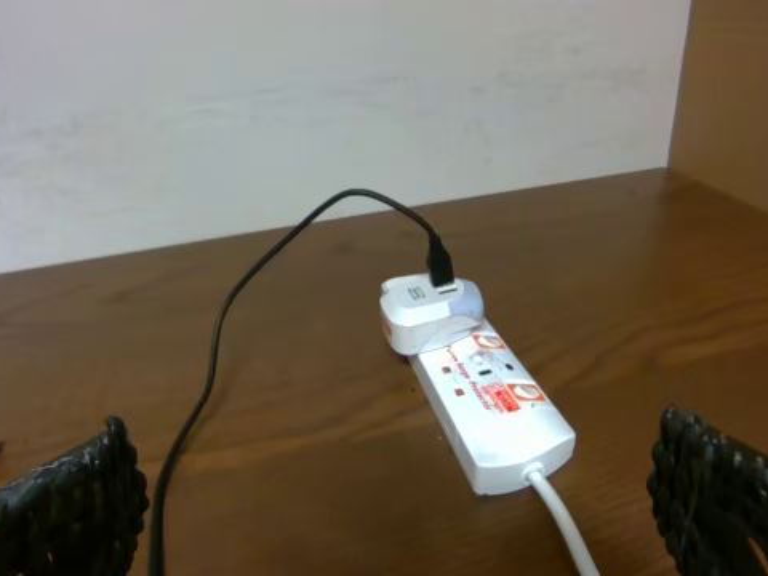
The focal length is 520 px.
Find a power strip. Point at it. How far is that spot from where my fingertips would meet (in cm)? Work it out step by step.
Where the fingertips would meet: at (384, 476), depth ≈ 9.5 cm
Power strip: at (509, 432), depth ≈ 28.5 cm
Forward = object depth − fingertip depth = 28.5 − 9.5 = 19.0 cm
Right of the fingertips ≈ 6.8 cm
Down from the fingertips ≈ 4.6 cm
Straight-line distance = √(forward² + right² + down²) = √(19.0² + 6.8² + 4.6²) = 20.7 cm
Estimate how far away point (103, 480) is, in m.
0.084
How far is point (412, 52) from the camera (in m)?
0.565
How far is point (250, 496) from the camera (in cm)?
29.1
